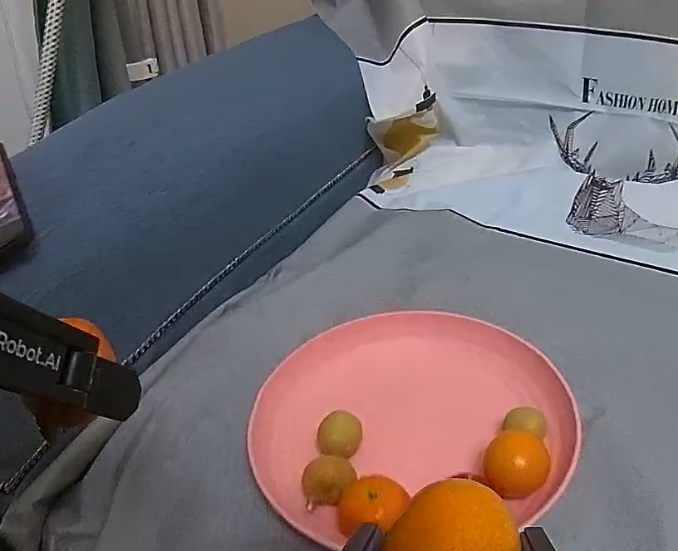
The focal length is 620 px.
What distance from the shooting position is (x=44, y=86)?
769 mm

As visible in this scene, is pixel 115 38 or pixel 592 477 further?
pixel 115 38

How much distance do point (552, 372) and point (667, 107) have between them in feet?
1.210

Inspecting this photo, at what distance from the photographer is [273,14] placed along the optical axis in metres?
1.059

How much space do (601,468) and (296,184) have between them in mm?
372

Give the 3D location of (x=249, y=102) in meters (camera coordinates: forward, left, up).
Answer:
(0.549, 0.084, 0.158)

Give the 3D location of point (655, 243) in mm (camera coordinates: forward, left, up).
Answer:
(532, -292, 39)

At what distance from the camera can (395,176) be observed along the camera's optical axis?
68.5cm

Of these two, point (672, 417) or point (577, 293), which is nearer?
point (672, 417)

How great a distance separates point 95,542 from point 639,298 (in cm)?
44.4

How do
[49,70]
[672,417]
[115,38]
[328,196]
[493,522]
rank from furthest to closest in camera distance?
[115,38], [49,70], [328,196], [672,417], [493,522]

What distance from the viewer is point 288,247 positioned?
1.925 ft

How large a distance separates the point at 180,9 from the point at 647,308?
926 millimetres

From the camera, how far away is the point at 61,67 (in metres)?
0.854

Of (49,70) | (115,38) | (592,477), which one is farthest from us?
(115,38)

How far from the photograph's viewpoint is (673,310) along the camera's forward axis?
451mm

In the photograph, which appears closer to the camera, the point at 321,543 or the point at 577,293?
the point at 321,543

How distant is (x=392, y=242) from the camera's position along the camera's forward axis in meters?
0.566

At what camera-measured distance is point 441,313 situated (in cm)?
43.8

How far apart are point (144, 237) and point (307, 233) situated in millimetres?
204

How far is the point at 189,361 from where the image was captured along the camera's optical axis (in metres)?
0.452

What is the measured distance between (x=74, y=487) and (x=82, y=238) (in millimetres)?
160

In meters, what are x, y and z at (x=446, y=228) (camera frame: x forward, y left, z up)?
(0.581, -0.100, 0.045)
